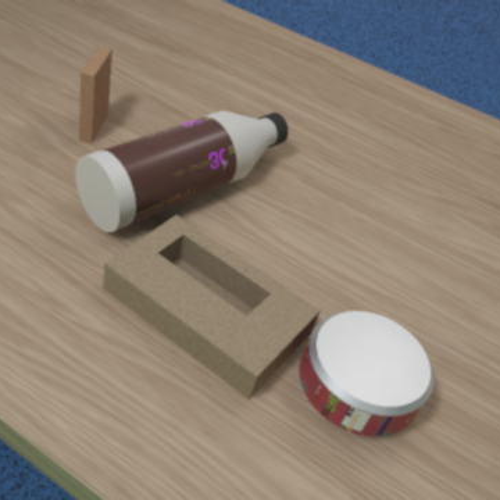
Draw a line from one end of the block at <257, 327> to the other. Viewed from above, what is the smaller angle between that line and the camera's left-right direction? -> 36 degrees
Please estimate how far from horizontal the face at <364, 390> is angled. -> 0 degrees
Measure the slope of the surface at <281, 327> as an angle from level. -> 0 degrees
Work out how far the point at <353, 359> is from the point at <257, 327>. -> 7 centimetres
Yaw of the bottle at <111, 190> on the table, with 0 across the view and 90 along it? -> 43 degrees
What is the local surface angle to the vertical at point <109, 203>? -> 0 degrees
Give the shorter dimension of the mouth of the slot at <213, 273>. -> 3 centimetres
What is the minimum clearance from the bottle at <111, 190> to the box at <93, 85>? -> 6 centimetres
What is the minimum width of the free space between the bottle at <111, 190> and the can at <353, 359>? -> 16 centimetres
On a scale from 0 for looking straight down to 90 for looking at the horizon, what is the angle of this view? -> 48 degrees
